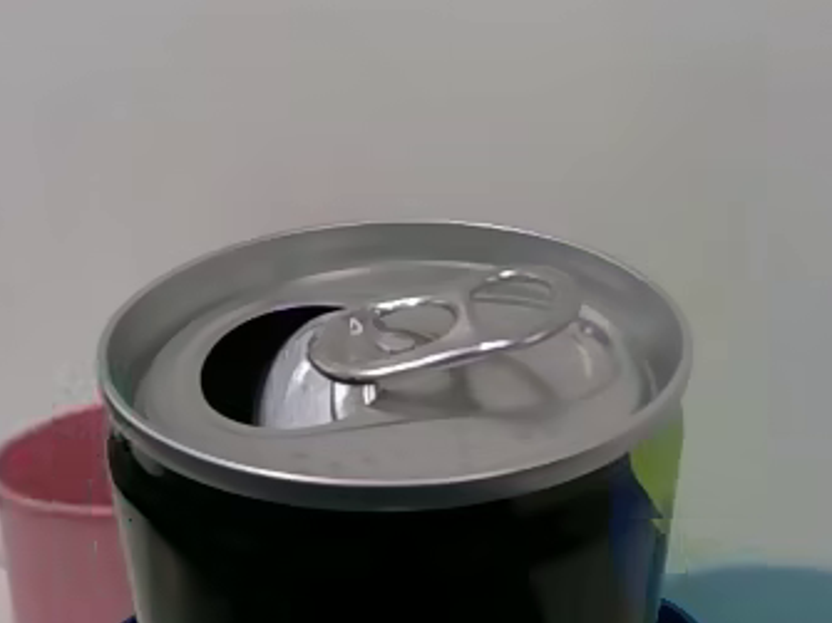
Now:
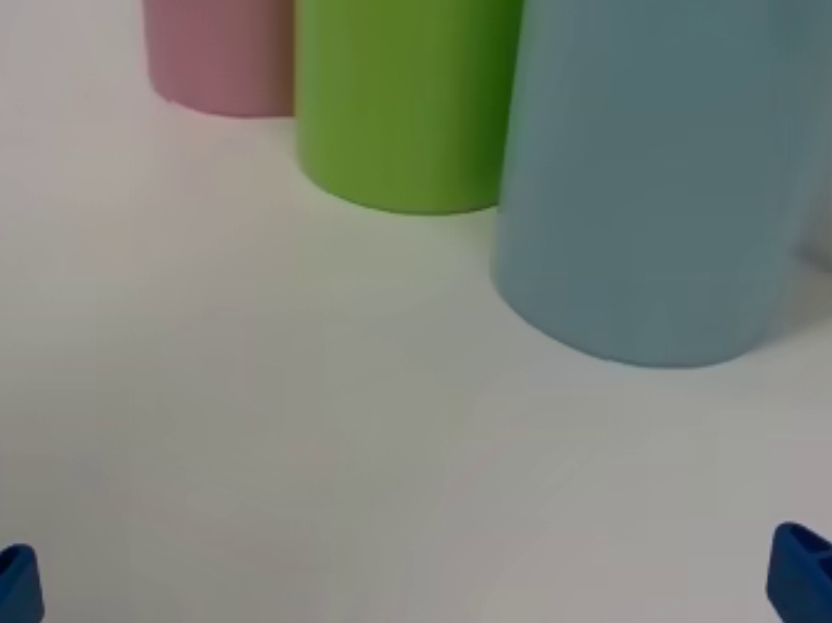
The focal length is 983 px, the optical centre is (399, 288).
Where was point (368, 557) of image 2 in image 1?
out of view
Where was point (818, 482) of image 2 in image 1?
out of view
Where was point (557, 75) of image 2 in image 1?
out of view
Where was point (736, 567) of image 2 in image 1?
out of view
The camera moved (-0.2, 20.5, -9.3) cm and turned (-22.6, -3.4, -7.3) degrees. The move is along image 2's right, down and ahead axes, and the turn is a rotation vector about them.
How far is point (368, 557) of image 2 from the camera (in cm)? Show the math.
Same point in image 1: out of view, so can't triangulate
Estimated depth: about 35.8 cm
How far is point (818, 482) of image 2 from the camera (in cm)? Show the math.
Same point in image 1: out of view, so can't triangulate
Estimated depth: about 40.7 cm
